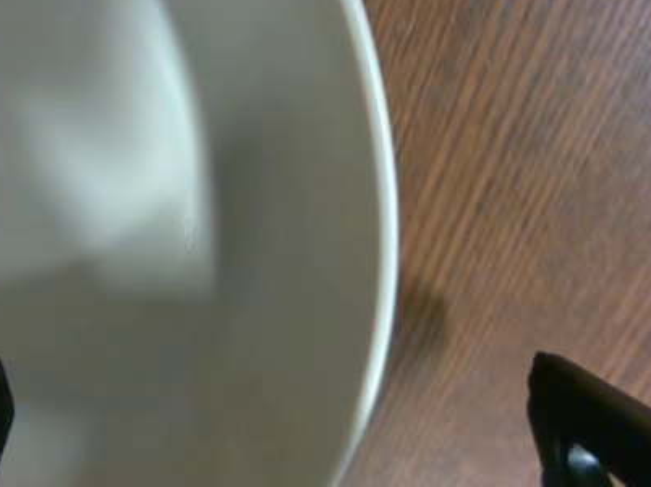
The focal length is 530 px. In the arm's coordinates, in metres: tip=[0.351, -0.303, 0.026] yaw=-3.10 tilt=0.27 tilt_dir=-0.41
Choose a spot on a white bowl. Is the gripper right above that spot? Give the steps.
White bowl: at (70, 177)
Spot straight below the gripper: (291, 297)
Offset right in the picture ≈ -0.055 m
Offset up in the picture ≈ 0.026 m
Picture right, in the arm's axes = (cos(yaw), sin(yaw)) = (cos(-3.10), sin(-3.10)) = (-0.999, -0.042)
Picture up, in the arm's axes = (-sin(yaw), cos(yaw)) = (0.042, -0.999)
Move = offset right * picture right + offset up * picture up = -0.055 * (-0.999, -0.042) + 0.026 * (0.042, -0.999) = (0.056, -0.024) m
Target = tip + move = (0.351, -0.303) + (0.056, -0.024) = (0.407, -0.327) m
Distance to move = sqrt(0.056^2 + (-0.024)^2) = 0.061 m
Lined up (within 0.02 m)? 0.061 >= 0.02, so no
